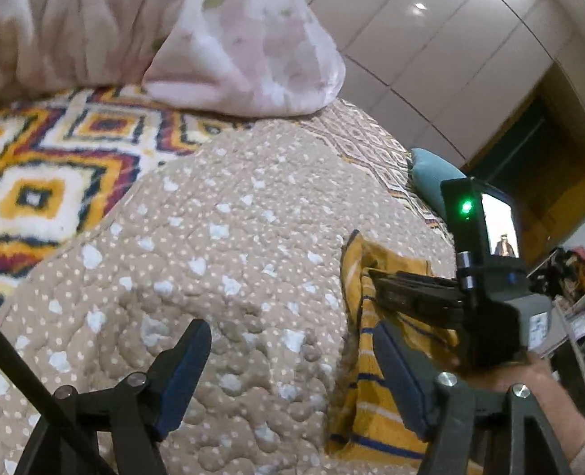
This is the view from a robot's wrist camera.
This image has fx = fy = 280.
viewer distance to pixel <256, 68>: 335 millimetres
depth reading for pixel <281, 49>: 369 millimetres
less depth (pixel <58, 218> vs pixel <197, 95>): pixel <58, 218>
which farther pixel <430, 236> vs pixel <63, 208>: pixel <430, 236>
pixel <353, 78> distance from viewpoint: 1747 millimetres
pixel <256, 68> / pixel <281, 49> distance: 79 millimetres
